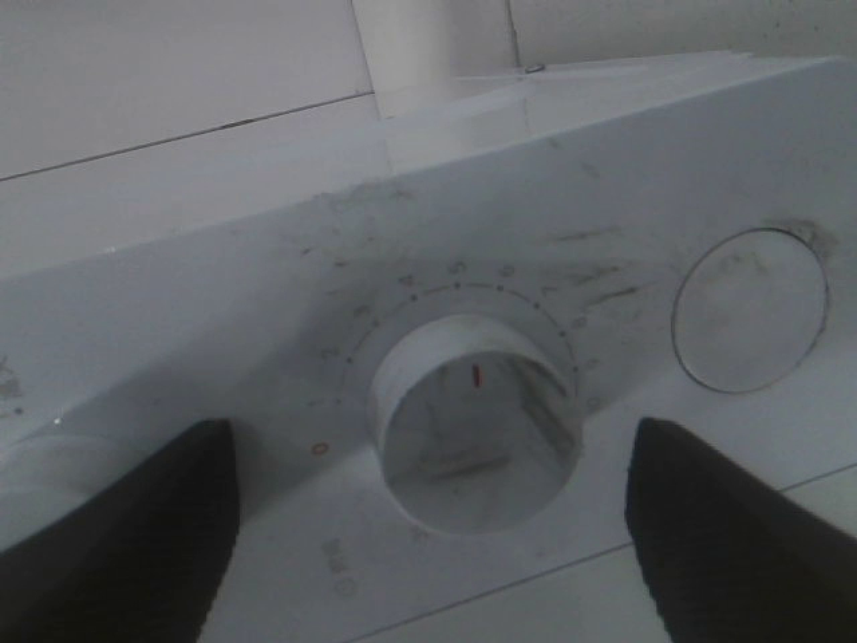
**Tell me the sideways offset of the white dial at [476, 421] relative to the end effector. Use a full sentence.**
Lining my fingers up with the white dial at [476, 421] takes a sideways move of 0.8 cm to the right.

